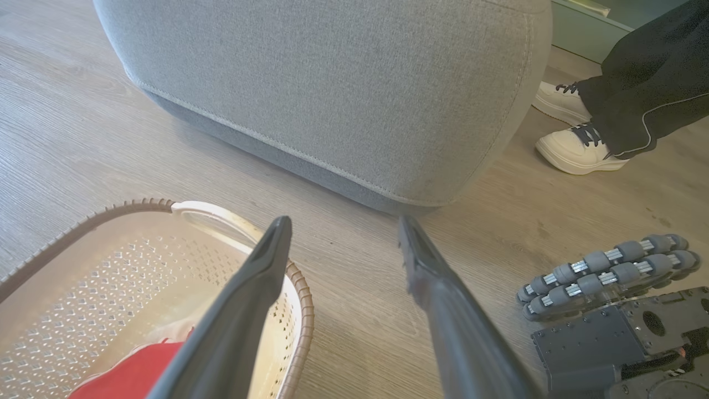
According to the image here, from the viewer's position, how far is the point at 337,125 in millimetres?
309

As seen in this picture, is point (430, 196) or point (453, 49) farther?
point (430, 196)

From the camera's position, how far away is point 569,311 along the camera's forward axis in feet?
1.05

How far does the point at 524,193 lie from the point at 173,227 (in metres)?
0.65

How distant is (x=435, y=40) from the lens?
0.738 feet

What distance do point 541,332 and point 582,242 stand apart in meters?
0.30

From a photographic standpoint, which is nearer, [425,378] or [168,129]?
[425,378]

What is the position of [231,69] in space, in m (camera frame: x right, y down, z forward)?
(-0.142, -0.144, 0.316)

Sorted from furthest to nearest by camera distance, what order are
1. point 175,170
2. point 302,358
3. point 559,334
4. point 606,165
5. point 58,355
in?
point 606,165 → point 175,170 → point 559,334 → point 58,355 → point 302,358

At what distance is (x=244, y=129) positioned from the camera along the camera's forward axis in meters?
0.38

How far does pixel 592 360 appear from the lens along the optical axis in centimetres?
27.5

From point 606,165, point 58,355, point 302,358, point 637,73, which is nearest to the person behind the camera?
point 302,358

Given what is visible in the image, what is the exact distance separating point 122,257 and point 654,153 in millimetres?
1317

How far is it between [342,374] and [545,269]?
1.297 ft

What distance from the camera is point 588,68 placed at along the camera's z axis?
1143 millimetres

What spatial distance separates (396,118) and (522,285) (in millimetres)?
370

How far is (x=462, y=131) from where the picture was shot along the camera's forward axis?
0.27 metres

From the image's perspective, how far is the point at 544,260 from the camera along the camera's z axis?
0.48m

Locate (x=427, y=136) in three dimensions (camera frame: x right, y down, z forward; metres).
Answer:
(0.076, -0.057, 0.277)

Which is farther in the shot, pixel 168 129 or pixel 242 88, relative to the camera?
pixel 168 129

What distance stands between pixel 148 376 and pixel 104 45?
79.3 centimetres

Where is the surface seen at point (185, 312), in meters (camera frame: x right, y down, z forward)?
(-0.203, 0.147, 0.327)

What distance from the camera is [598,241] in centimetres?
53.9
